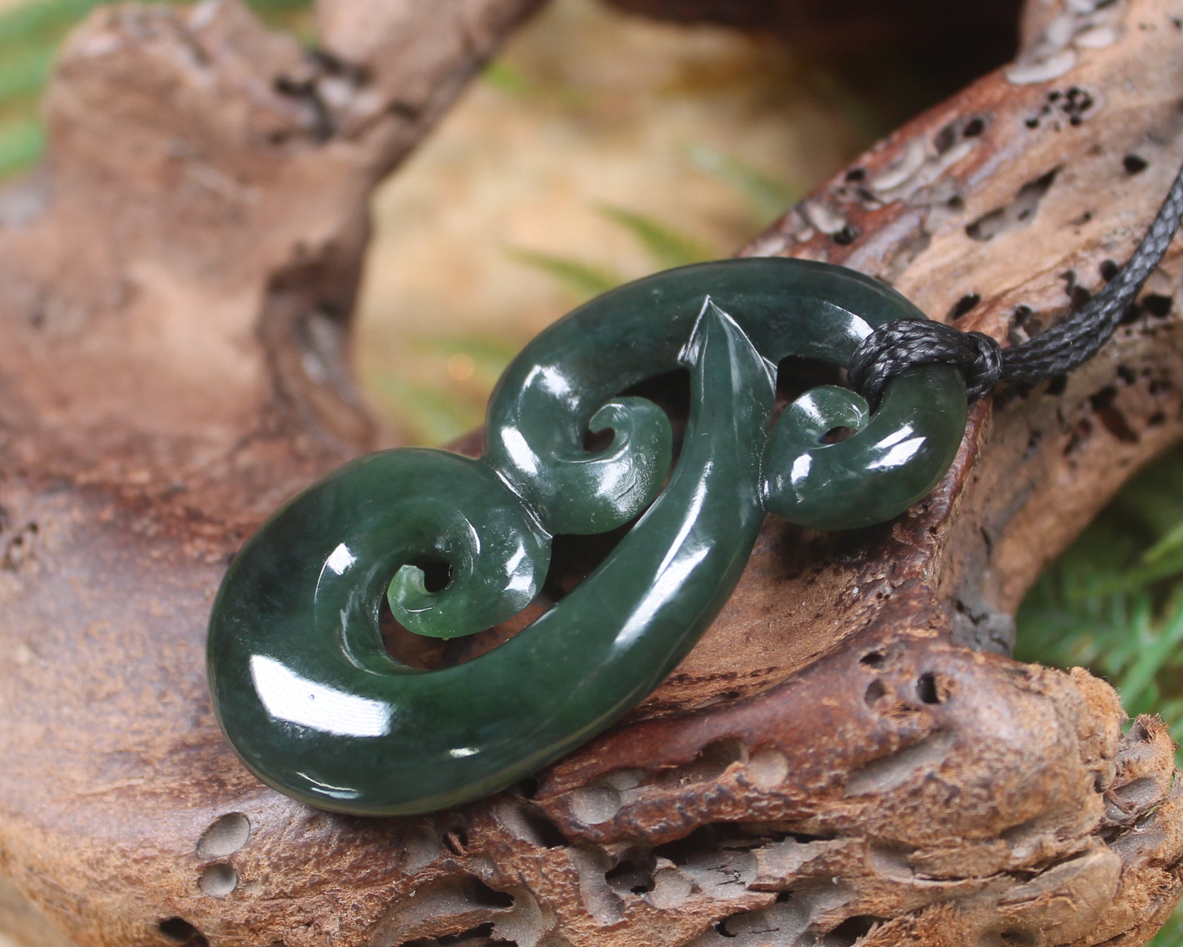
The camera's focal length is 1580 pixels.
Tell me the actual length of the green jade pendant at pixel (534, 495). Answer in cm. 5.0 centimeters
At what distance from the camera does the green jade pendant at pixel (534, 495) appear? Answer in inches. 4.0 inches
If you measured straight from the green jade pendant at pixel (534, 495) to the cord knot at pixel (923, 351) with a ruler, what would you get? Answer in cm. 2.6 centimeters
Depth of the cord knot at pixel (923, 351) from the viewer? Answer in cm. 9.7 centimeters
